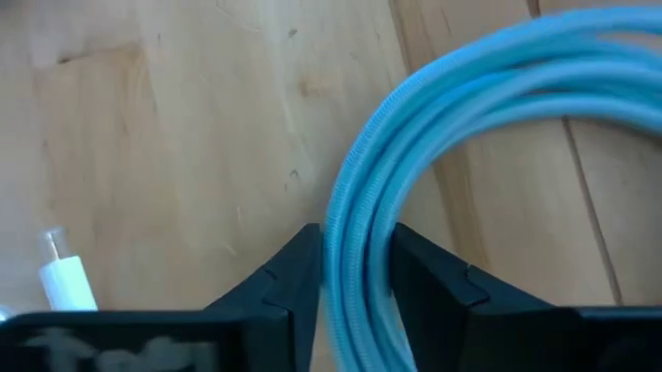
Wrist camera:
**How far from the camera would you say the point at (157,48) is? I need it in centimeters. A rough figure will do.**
Roughly 12cm from the viewpoint.

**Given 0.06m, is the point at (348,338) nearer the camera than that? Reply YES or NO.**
NO.

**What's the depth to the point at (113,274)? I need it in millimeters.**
Close to 119mm.

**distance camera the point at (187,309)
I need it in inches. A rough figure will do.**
The point at (187,309) sits about 5in away.

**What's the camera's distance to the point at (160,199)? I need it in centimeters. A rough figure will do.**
Depth: 12cm.

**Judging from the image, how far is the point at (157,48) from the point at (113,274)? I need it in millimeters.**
Estimated: 82mm.

